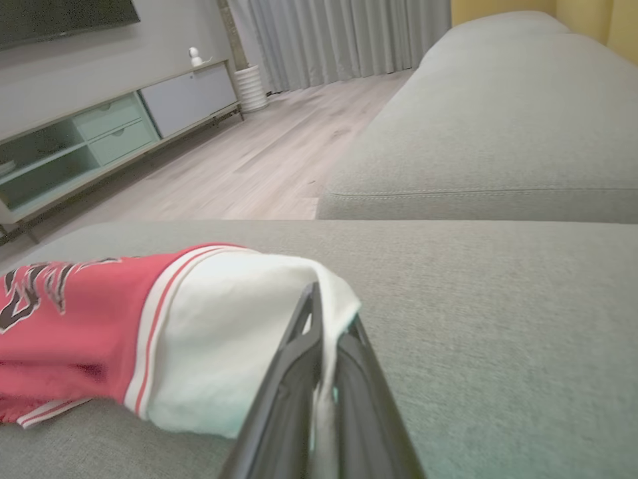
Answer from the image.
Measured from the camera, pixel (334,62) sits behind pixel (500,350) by 3.287 metres.
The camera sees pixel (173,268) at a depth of 0.148 metres.
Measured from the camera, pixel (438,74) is 0.872 metres away.
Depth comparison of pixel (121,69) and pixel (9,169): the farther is pixel (121,69).
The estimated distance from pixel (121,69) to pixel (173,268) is 2.779 metres.
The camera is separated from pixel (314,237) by 0.323 metres.
